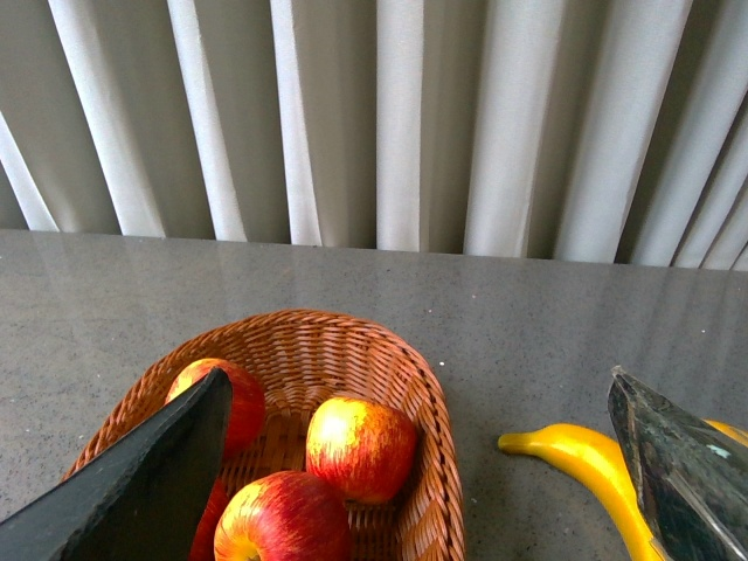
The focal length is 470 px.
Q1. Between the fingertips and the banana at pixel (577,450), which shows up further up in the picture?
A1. The fingertips.

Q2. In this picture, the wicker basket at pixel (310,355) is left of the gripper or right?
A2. Left.

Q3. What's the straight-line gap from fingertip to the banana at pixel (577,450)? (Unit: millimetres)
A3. 307 mm.

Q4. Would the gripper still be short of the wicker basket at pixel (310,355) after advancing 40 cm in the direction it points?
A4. No.

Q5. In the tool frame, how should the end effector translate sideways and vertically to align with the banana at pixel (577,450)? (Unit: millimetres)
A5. Right 147 mm and down 213 mm.

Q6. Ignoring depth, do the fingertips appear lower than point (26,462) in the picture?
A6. No.

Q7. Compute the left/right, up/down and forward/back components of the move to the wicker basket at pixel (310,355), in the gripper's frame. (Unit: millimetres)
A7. Left 66 mm, down 199 mm and forward 263 mm.

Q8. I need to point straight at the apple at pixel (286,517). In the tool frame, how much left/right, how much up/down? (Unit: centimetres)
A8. Left 5.3 cm and down 15.1 cm.

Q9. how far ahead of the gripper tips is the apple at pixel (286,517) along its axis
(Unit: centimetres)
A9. 7.0 cm.

